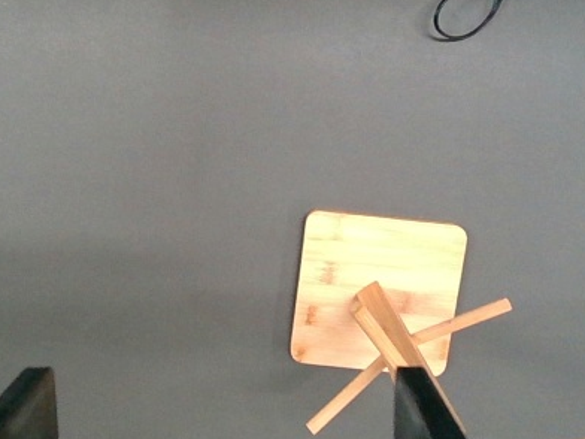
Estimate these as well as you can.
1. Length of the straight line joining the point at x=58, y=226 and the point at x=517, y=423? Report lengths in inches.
approximately 20.5 inches
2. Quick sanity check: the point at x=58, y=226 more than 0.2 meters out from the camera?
yes
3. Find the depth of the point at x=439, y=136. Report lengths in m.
approximately 0.571 meters
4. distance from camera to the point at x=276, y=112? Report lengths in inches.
approximately 22.0 inches
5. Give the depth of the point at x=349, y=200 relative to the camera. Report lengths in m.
approximately 0.581 meters
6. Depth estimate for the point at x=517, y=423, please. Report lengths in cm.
approximately 63.8 centimeters
